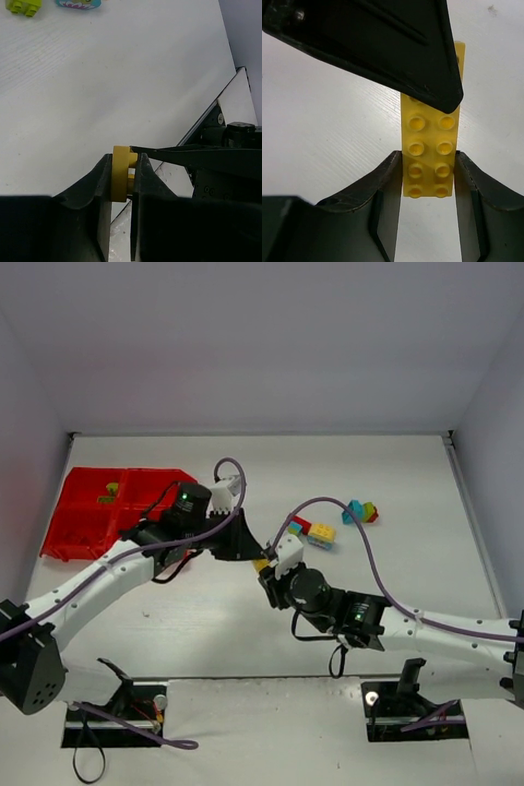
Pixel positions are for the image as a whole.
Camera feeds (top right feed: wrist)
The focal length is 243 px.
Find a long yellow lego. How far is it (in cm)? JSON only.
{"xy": [429, 154], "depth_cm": 13.9}
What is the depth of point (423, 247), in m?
0.27
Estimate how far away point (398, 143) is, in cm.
30.3
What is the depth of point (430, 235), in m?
0.27
